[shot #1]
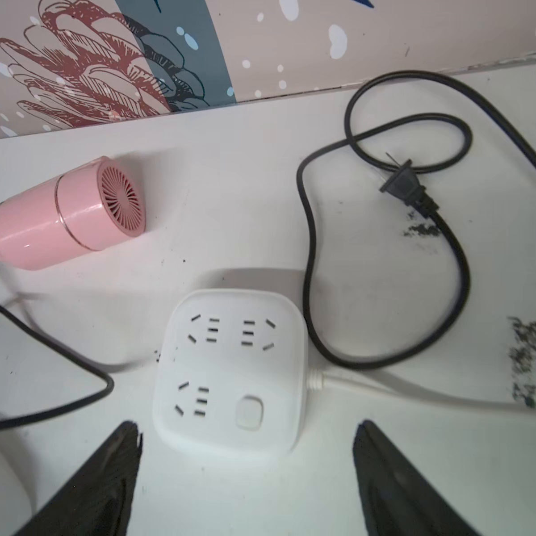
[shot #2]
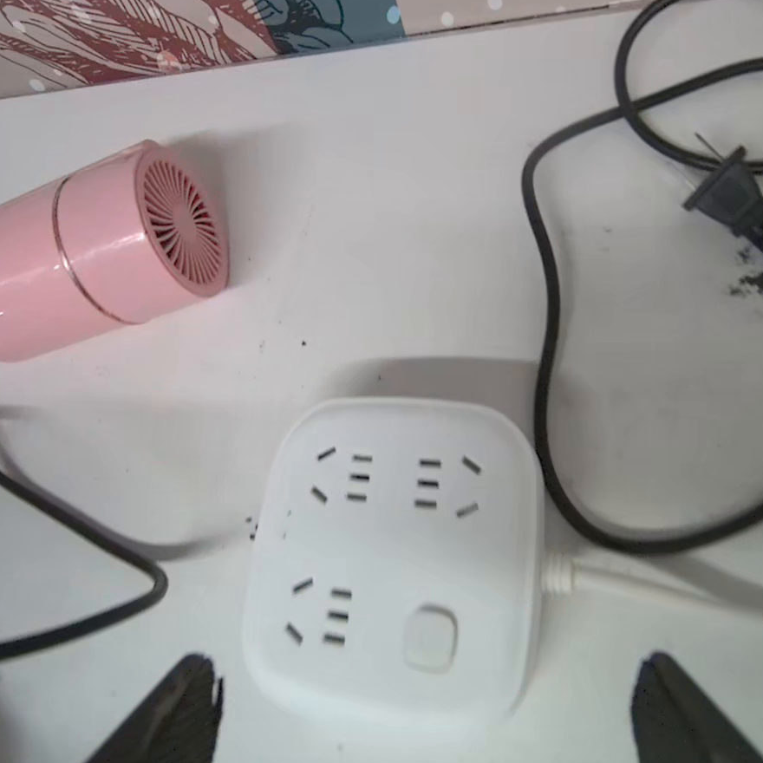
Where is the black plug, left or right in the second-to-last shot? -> right
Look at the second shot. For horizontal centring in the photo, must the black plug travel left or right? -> left
